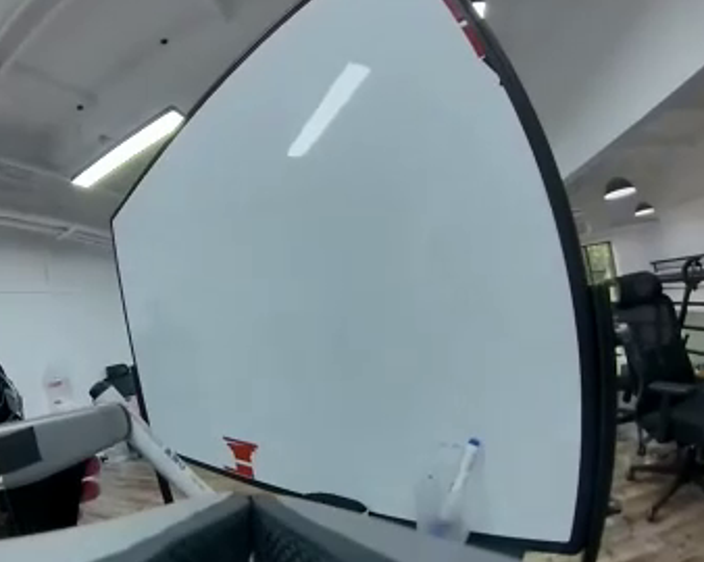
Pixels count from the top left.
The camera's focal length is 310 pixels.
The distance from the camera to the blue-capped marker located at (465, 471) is thirty-six centimetres.
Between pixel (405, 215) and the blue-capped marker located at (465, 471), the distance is thirty-four centimetres.
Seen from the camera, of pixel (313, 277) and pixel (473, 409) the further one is pixel (313, 277).
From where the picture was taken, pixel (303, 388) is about fifty-two centimetres away.
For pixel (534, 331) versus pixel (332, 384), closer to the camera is pixel (534, 331).
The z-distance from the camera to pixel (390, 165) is forty-four centimetres.
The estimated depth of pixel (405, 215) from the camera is forty-four centimetres.
